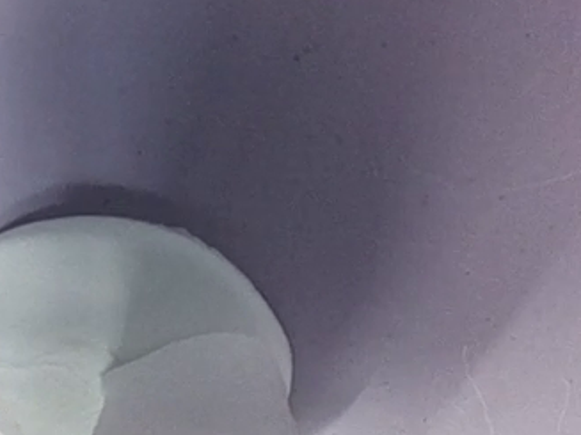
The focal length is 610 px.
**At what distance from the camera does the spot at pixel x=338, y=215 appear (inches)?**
3.5

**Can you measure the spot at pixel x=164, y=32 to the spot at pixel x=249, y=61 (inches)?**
0.5

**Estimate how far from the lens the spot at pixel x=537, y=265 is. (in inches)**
3.6

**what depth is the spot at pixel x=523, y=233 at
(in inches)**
3.5

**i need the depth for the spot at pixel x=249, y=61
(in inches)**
3.0

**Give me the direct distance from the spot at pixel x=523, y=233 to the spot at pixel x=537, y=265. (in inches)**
0.3

